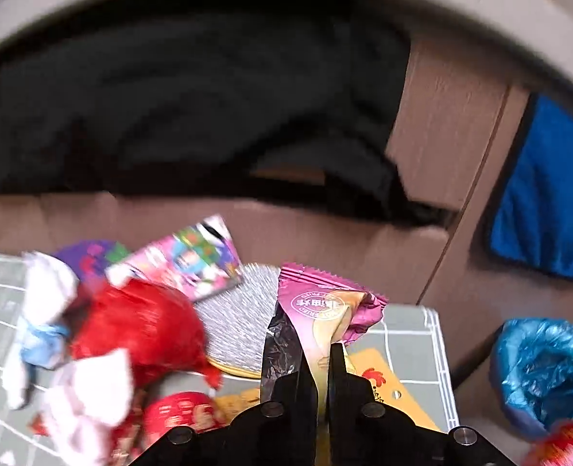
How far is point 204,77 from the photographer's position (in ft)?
0.604

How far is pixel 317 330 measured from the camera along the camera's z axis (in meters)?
0.104

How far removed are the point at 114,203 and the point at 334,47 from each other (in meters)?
0.231

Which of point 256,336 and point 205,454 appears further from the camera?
point 256,336

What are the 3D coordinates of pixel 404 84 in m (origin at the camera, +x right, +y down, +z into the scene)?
(0.081, -0.110, 0.184)

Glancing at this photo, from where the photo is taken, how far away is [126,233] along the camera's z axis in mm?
270

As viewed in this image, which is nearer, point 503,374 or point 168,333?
point 168,333

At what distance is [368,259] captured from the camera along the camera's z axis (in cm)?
26.6

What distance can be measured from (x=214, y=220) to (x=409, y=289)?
0.200 m

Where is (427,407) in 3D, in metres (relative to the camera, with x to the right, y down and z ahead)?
(0.110, 0.137, 0.187)

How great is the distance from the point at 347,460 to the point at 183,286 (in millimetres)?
203

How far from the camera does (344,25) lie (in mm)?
163

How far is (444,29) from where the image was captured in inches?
6.12

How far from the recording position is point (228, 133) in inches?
7.98

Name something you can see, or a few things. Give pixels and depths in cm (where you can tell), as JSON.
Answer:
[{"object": "red crumpled bag", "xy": [140, 328], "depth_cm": 15.3}, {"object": "silver disc", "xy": [242, 318], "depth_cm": 23.1}, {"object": "bright printed packet", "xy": [184, 260], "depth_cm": 23.2}, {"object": "blue-lined bin", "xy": [556, 371], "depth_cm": 26.5}, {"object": "blue cloth", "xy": [571, 192]}, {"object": "black cloth", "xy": [174, 91], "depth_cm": 18.7}]

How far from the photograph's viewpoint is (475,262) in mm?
256

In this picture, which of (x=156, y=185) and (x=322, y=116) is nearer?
(x=322, y=116)

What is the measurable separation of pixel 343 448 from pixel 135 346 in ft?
0.449
